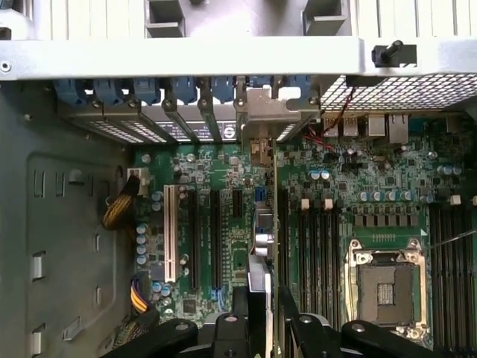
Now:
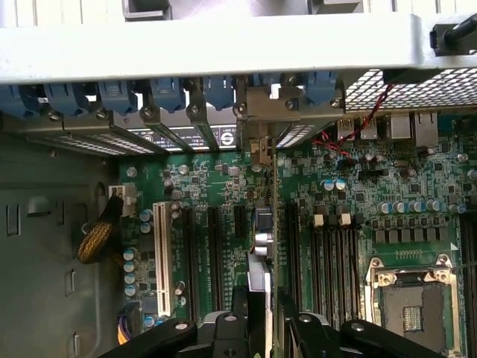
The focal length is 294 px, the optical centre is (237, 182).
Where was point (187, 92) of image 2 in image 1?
[198, 89]
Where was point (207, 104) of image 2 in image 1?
[214, 98]
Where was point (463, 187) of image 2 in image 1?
[433, 181]
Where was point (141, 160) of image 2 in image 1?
[154, 149]
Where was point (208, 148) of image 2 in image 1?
[212, 139]
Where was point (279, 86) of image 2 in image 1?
[270, 87]
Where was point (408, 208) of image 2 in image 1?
[384, 197]
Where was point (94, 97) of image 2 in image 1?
[127, 91]
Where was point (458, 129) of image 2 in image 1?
[430, 130]
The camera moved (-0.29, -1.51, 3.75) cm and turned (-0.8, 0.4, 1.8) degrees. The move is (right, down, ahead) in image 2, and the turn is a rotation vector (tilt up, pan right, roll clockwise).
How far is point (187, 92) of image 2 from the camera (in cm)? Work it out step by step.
Match in image 1: (198, 89)
Lens distortion: small
With the camera's turn undone = (198, 89) rotated by (0.8, -0.4, -1.8) degrees = (193, 86)
Parallax in x = 193 − 187 = 6 px, too small to triangulate
Depth ≈ 12.4 cm
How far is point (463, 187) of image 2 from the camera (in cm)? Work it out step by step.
Match in image 1: (433, 181)
Lens distortion: small
With the camera's turn undone = (433, 181) rotated by (0.8, -0.4, -1.8) degrees = (430, 171)
Parallax in x = 430 − 463 = -33 px
Pixels from centre = 430 − 237 = 193 px
Depth = (focal length × move right − pixels from centre × move ahead) ÷ parallax = (294 × (-0.29) − 193 × 3.75) ÷ (-33) = (-85.26 − 723.75) ÷ (-33) = -809.01 ÷ (-33) = 24.5 cm
